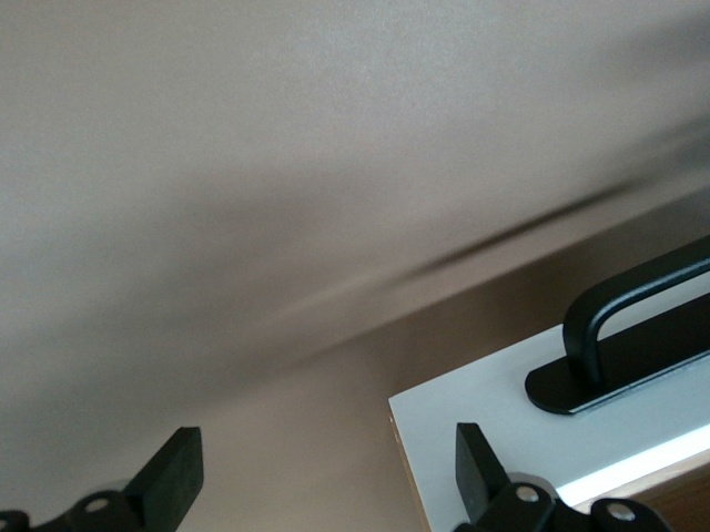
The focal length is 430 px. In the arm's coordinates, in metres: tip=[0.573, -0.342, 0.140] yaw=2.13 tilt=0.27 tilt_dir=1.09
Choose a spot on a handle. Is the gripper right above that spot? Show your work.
Handle: at (584, 330)
Where the gripper would land: (314, 297)
Gap right in the image ≈ 0.102 m
Gap up in the image ≈ 0.033 m (measured parallel to the ground, though from here the point appears below the landing spot)
Image right, in the arm's axes = (cos(yaw), sin(yaw)) = (cos(2.13), sin(2.13)) = (-0.531, 0.848)
Image up, in the arm's axes = (-sin(yaw), cos(yaw)) = (-0.848, -0.531)
Move = gap right * image right + gap up * image up = 0.102 * (-0.531, 0.848) + 0.033 * (-0.848, -0.531) = (-0.082, 0.069) m
New position = tip + move = (0.573, -0.342) + (-0.082, 0.069) = (0.491, -0.273) m
Length of the move = sqrt((-0.082)^2 + 0.069^2) = 0.107 m
Lined up (within 0.02 m)? 0.107 >= 0.02, so no
